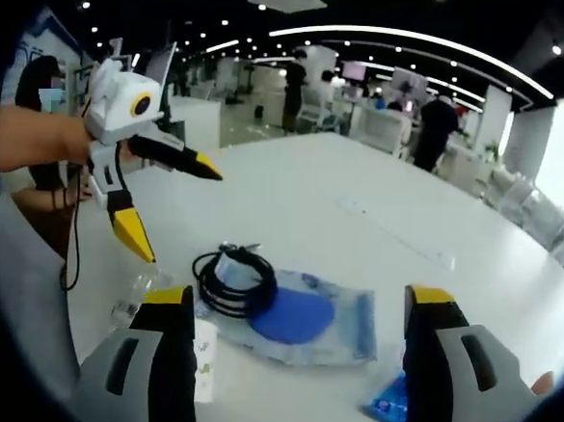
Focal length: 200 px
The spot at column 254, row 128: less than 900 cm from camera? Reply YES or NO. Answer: YES
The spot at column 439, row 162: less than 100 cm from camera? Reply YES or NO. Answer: NO
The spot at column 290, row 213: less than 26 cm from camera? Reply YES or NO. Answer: NO
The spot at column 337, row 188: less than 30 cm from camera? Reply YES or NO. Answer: NO
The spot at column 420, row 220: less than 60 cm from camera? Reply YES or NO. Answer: YES
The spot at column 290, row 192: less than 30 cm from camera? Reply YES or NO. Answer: NO
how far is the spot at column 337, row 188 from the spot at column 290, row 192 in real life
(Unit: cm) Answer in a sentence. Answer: The spot at column 290, row 192 and the spot at column 337, row 188 sit about 13.3 cm from each other.
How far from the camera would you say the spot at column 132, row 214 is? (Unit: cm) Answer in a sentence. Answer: The estimated depth of the spot at column 132, row 214 from the camera is 14.3 cm.
